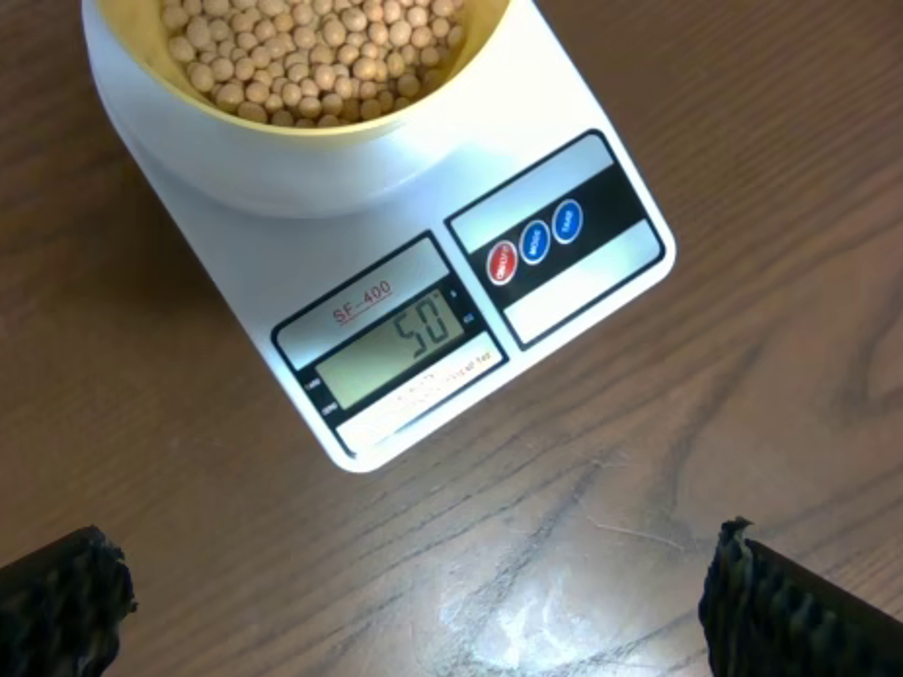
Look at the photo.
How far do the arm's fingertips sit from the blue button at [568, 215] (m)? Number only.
0.167
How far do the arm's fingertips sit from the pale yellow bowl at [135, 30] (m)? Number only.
0.157
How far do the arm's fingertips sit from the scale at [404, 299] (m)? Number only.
0.138
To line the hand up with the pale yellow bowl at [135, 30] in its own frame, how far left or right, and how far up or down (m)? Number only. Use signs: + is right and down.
[-0.075, -0.075]
